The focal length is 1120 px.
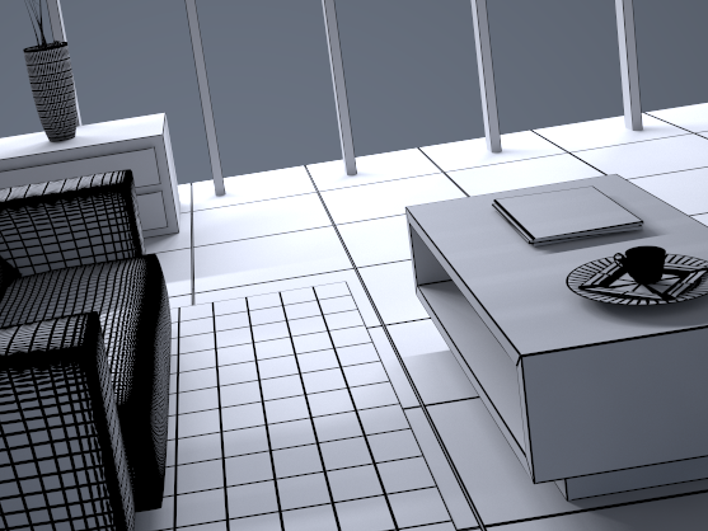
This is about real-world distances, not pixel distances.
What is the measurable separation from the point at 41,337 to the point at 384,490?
2.88 ft

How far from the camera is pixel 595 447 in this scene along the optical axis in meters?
2.38

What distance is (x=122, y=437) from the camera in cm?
245

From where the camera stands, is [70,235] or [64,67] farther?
[64,67]

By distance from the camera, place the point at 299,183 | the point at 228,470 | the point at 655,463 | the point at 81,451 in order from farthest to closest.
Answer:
1. the point at 299,183
2. the point at 228,470
3. the point at 655,463
4. the point at 81,451

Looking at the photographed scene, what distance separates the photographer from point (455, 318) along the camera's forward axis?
3.18 m

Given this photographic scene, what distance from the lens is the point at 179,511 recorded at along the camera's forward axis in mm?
2633

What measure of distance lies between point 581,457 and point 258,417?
3.23ft

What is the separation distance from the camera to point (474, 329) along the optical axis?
3086mm

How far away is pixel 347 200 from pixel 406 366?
1919 millimetres

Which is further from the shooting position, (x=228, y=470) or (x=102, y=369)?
(x=228, y=470)

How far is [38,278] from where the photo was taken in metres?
3.47

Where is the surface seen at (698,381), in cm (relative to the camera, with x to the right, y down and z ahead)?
(68, 23, 236)

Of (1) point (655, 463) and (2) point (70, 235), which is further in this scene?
(2) point (70, 235)

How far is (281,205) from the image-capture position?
5.15 m

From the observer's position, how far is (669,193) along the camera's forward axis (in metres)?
4.59

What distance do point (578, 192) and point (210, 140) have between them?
2549 mm

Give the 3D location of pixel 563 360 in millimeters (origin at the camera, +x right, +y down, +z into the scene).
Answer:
(411, 183, 2309)

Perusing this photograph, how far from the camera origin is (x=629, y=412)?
236 centimetres

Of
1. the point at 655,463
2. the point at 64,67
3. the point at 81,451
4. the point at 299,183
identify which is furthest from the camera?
the point at 299,183

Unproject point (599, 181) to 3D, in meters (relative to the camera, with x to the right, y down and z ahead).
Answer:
(0.73, -0.26, 3.44)

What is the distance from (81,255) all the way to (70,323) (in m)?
1.28

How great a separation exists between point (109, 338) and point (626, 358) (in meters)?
1.28
